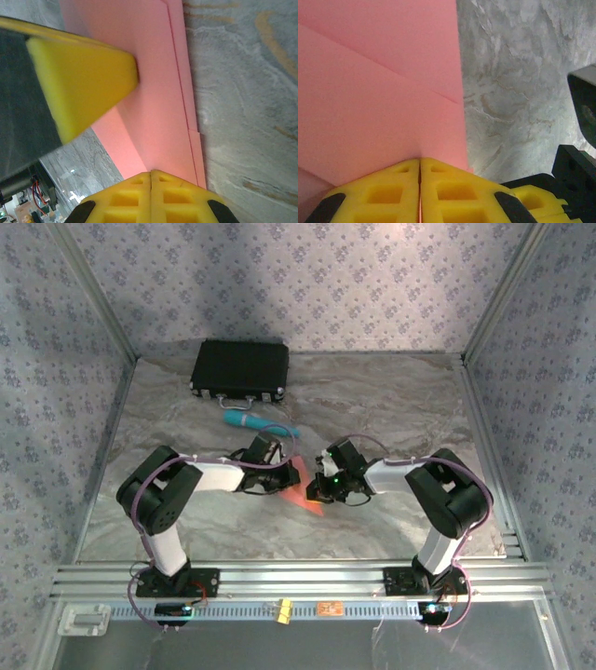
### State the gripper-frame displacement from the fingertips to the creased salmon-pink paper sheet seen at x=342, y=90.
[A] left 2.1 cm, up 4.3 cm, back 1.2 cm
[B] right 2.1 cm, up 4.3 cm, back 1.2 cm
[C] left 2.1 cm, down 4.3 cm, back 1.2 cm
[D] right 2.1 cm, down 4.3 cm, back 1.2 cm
[A] left 2.1 cm, up 4.3 cm, back 1.2 cm

